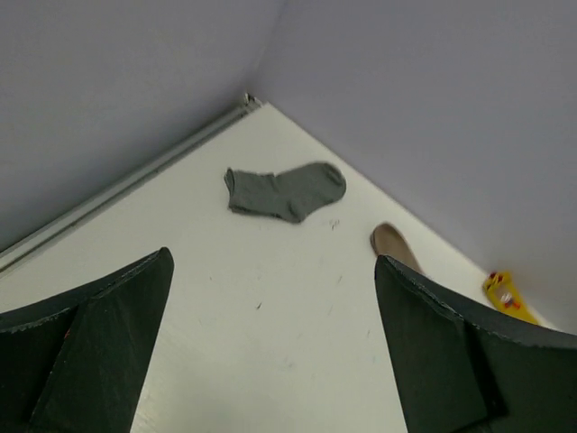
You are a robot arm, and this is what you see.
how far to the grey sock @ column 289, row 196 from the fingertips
Around 42.7 centimeters to the grey sock @ column 289, row 196.
